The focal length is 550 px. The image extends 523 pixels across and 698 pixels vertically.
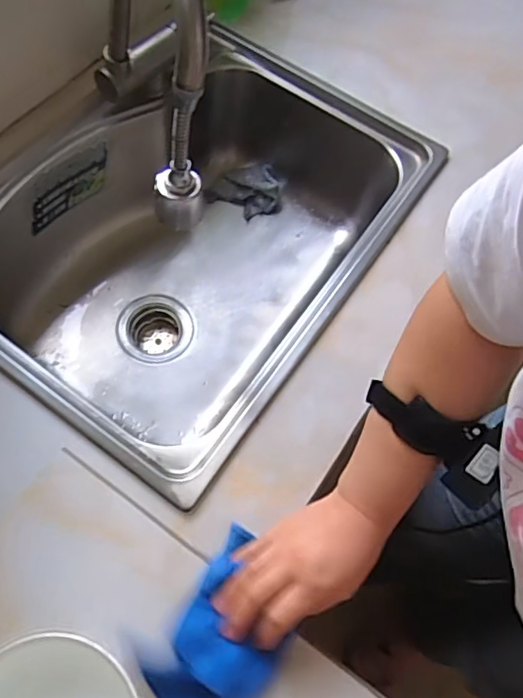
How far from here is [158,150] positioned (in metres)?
0.78

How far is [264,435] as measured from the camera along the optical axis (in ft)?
1.80

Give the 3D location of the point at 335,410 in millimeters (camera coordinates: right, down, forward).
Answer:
(73, 62, 565)

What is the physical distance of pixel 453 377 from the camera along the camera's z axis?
1.358ft

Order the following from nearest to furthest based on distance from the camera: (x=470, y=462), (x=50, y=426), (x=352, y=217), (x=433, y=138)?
(x=470, y=462) → (x=50, y=426) → (x=433, y=138) → (x=352, y=217)

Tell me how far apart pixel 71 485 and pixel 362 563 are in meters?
0.26

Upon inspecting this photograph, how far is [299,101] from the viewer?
0.79 metres

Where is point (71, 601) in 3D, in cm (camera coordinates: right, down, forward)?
(-15.9, 21.0, 44.6)

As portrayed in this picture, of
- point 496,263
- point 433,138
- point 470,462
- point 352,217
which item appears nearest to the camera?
point 496,263

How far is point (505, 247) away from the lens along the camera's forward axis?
12.78 inches

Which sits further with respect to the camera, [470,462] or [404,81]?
[404,81]

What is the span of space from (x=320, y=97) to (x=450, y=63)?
0.714 ft

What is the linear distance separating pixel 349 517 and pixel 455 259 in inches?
8.48

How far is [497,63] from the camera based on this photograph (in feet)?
2.80

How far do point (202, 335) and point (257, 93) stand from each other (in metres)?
0.36

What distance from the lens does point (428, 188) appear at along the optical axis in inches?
28.45

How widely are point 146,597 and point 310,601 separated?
0.454ft

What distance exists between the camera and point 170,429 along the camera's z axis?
0.74 meters

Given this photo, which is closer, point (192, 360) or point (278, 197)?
point (192, 360)

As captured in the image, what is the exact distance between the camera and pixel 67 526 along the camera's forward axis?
47.6 cm

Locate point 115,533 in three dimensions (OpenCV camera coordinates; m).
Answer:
(-0.131, 0.164, 0.480)

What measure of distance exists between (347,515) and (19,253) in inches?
23.40
